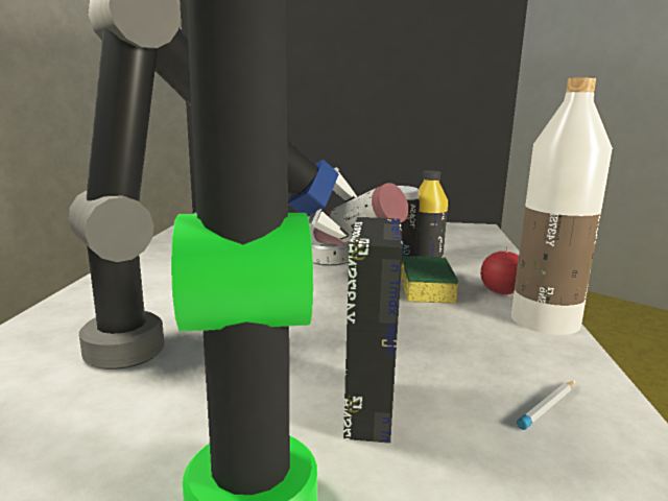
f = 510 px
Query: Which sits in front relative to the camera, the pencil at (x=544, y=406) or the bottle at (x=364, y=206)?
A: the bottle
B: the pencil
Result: B
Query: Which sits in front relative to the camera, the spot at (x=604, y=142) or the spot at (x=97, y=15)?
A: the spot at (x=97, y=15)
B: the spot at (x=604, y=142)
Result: A
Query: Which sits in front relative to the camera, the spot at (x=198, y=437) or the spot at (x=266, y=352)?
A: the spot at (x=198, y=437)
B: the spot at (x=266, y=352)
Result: B
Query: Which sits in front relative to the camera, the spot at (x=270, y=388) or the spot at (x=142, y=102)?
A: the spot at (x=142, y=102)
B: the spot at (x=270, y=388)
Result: B
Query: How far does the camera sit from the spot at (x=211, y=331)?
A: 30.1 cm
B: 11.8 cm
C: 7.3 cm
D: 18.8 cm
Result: A
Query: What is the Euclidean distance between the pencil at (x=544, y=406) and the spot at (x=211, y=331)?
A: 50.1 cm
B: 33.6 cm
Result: B
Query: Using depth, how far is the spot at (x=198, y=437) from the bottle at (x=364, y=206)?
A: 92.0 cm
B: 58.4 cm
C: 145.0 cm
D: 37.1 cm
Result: D
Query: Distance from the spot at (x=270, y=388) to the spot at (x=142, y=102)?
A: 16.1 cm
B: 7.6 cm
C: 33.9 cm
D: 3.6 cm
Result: C
